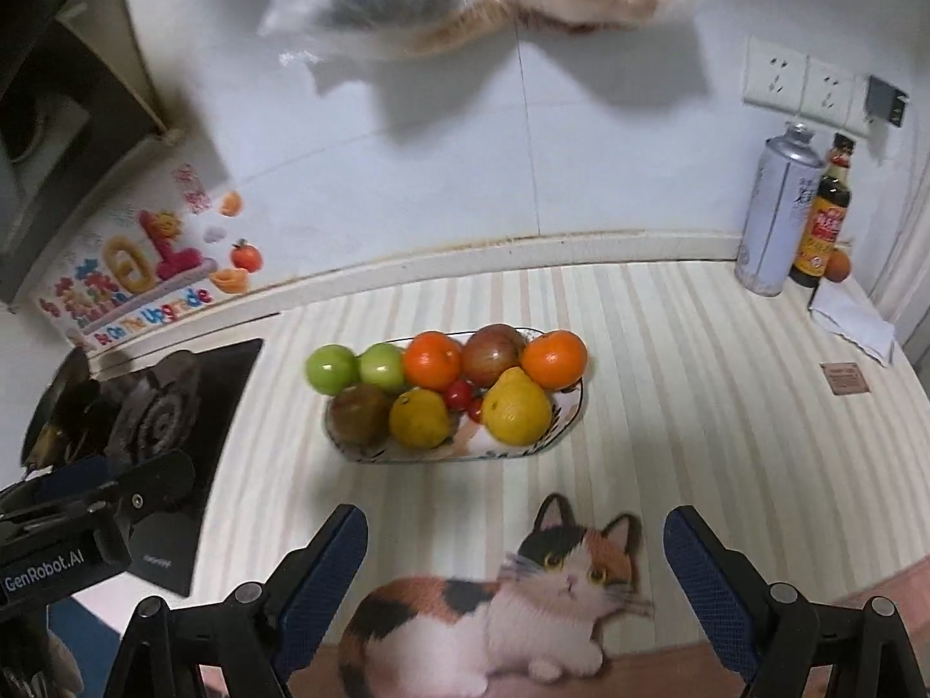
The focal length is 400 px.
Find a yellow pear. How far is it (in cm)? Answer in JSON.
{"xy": [516, 406], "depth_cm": 34.0}
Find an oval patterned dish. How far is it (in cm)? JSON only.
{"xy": [569, 415], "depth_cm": 37.2}
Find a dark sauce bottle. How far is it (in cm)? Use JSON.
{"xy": [826, 218], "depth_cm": 37.4}
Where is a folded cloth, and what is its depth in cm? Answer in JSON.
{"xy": [852, 324], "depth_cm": 40.3}
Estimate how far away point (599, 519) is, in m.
0.34
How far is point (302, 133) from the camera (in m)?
0.35
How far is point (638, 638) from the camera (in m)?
0.27
